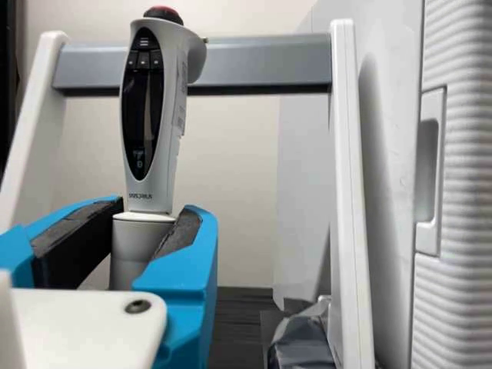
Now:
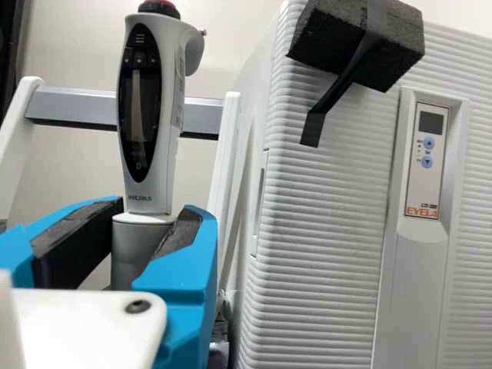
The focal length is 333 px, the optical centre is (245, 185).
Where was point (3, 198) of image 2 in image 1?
[38, 201]
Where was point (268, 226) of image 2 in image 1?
[463, 207]
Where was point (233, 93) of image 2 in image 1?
[343, 20]
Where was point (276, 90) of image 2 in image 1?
out of view
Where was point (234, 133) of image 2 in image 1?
[355, 77]
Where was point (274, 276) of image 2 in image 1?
[478, 284]
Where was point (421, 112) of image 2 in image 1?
out of view
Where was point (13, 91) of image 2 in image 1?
[17, 83]
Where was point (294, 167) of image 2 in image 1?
out of view
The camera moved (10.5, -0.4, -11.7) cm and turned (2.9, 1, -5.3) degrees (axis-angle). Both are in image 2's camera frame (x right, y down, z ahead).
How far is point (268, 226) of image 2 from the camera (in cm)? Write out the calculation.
Same point in image 1: (463, 207)
Lens distortion: too large to triangulate
Estimated depth ≈ 32.6 cm
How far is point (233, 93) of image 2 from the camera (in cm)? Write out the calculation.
Same point in image 1: (343, 20)
Lens distortion: small
Corrected for the turn = (343, 20) rotated by (-2.9, -1, 5.3) degrees = (348, 50)
Disparity in x = 348 − 233 = 115 px
Pixels from centre = 348 − 245 = 103 px
Depth = (focal length × move right − pixels from centre × move ahead) ÷ disparity = (333 × 10.5 − 103 × (-11.7)) ÷ 115 = (3496.5 − (-1205.1)) ÷ 115 = 4701.6 ÷ 115 = 40.9 cm
